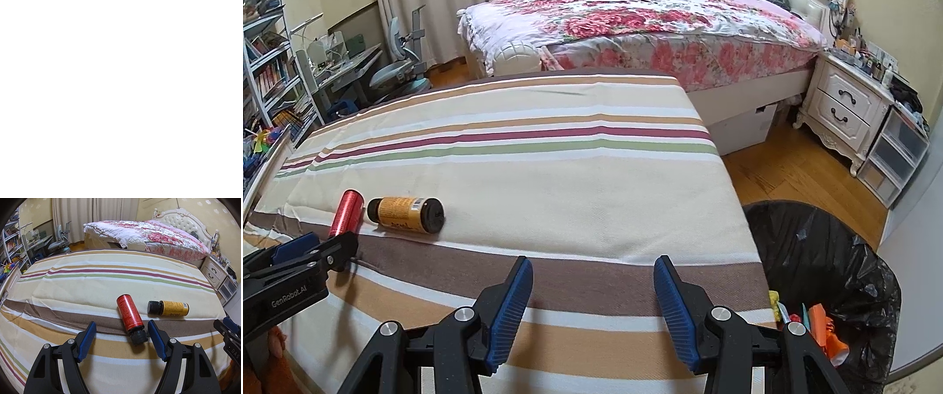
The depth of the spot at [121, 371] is 8.9 cm.
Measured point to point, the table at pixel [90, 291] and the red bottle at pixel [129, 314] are 9.1 cm apart.
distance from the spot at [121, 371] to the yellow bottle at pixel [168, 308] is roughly 11.1 cm
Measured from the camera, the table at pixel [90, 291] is 16.6 cm away.
